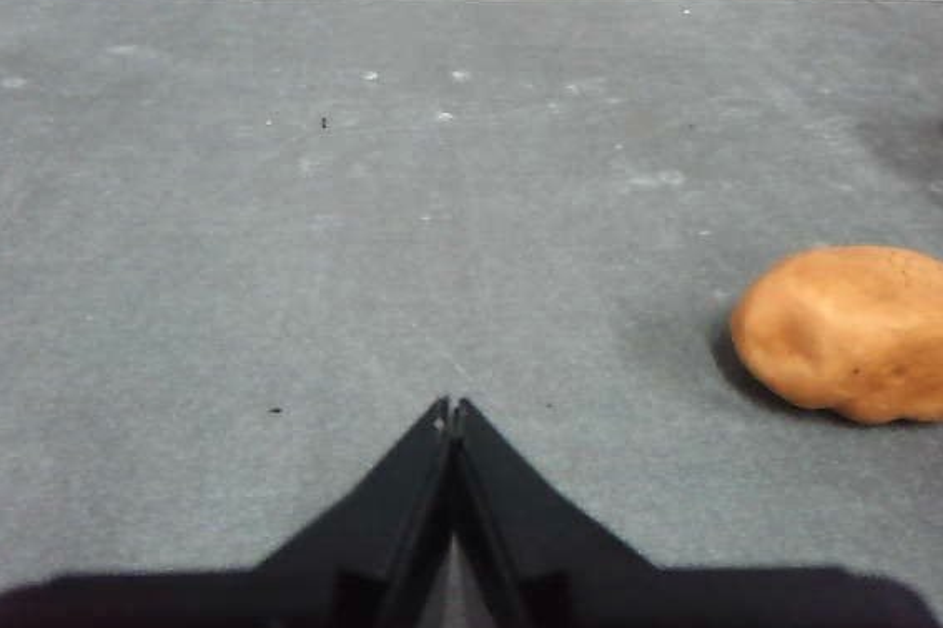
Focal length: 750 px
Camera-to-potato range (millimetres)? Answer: 244 mm.
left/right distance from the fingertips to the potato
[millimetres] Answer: Right: 131 mm.
